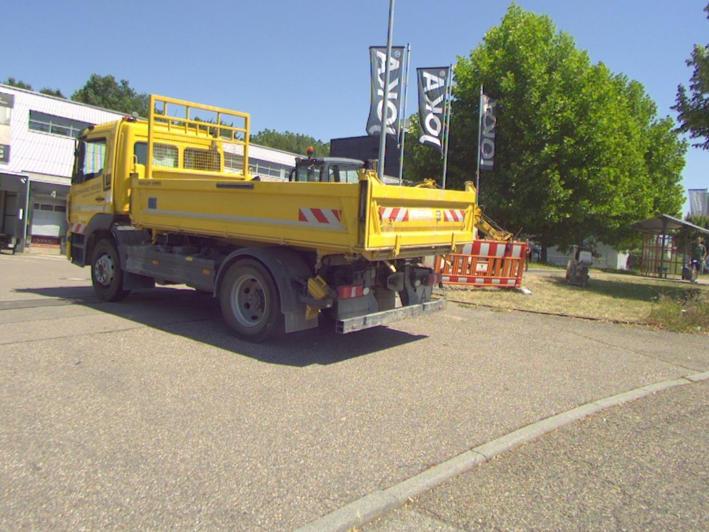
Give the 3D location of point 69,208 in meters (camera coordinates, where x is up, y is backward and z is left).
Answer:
(0.92, -9.30, 4.79)

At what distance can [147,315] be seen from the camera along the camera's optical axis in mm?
7582

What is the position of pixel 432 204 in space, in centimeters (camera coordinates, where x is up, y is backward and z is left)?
(68, -683, -87)

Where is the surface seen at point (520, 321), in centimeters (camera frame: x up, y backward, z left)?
(-80, -922, -244)

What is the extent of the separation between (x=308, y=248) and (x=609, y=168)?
20.2m

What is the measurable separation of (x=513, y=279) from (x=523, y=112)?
45.7 feet

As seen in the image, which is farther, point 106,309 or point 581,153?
point 581,153

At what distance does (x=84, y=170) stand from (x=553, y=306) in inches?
324

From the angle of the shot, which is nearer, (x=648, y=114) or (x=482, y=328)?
(x=482, y=328)

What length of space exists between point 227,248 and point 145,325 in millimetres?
1605

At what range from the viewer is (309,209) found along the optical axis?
240 inches

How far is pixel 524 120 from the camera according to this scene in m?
25.2

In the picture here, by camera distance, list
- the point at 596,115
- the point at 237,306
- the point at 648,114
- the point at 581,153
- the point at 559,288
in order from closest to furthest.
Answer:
1. the point at 237,306
2. the point at 559,288
3. the point at 596,115
4. the point at 581,153
5. the point at 648,114

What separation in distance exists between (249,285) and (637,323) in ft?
20.8

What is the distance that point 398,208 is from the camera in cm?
621

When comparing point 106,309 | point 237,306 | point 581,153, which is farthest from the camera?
point 581,153

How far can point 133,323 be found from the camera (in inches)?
278

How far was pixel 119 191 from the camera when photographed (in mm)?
8469

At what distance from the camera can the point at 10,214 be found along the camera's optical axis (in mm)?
32315

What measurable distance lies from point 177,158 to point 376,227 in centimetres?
396

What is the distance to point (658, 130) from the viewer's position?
103 feet

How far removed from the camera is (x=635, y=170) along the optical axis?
2890 centimetres

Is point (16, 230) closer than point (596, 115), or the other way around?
point (596, 115)
